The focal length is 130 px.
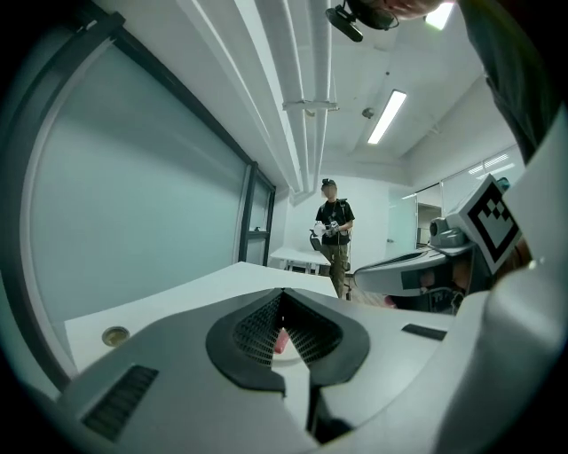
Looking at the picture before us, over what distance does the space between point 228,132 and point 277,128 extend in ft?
1.579

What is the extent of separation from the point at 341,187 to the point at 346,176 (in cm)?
36.1

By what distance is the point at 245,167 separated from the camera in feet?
4.776

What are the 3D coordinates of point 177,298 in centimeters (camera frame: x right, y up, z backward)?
(-34.3, -23.6, -33.4)

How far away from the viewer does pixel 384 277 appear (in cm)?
10.9

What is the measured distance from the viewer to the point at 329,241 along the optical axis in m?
1.710

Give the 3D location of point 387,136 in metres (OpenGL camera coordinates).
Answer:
(2.430, 2.102, -2.318)

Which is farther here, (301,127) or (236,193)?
(236,193)

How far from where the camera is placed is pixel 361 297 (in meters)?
2.139

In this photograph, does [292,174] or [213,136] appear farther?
[292,174]

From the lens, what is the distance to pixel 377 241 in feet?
9.421

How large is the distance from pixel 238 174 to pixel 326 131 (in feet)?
8.300

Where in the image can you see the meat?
[280, 341]

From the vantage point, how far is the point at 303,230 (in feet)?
10.750

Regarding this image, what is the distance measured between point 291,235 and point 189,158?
2.821 m

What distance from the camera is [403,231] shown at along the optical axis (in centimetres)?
273.2

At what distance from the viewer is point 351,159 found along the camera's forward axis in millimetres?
3161

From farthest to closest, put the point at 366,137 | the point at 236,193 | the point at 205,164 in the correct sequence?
the point at 366,137
the point at 236,193
the point at 205,164
